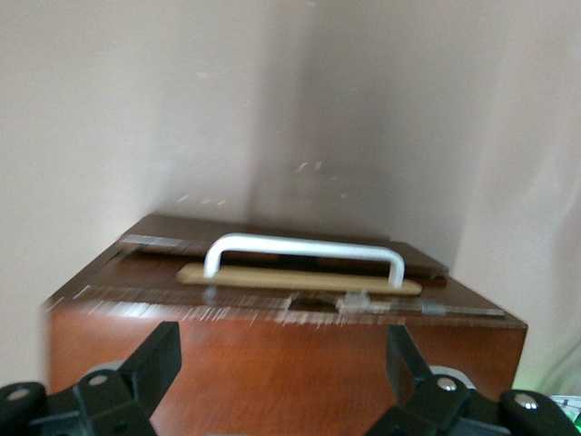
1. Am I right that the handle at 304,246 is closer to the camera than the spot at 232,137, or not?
Yes.
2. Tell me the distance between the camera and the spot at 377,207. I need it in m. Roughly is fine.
0.46 meters.
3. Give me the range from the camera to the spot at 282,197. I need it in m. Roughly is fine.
0.43 meters.
